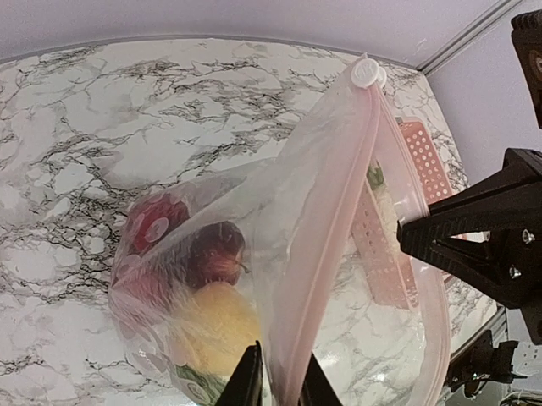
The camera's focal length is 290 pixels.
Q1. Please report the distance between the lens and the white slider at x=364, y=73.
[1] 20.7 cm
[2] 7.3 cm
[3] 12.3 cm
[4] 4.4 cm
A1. 3

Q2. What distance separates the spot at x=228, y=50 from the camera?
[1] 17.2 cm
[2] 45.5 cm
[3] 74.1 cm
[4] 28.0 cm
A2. 2

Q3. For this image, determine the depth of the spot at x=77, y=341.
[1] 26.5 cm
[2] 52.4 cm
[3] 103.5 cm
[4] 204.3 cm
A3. 1

